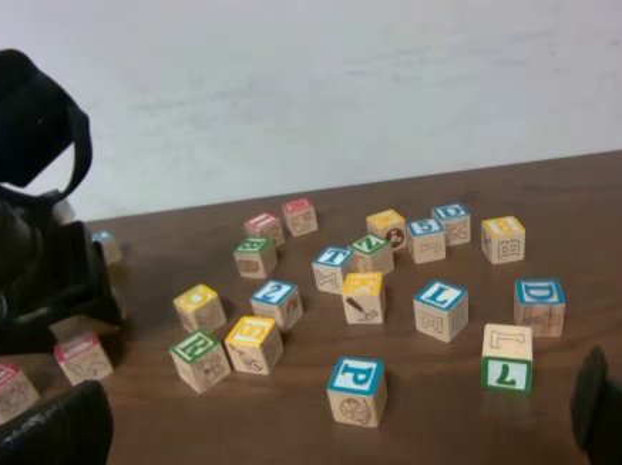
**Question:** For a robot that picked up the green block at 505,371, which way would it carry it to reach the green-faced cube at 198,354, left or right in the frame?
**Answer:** Left

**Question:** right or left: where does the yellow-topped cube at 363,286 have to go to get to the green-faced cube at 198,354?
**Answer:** Left

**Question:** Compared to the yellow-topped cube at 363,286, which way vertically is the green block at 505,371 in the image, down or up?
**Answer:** Down

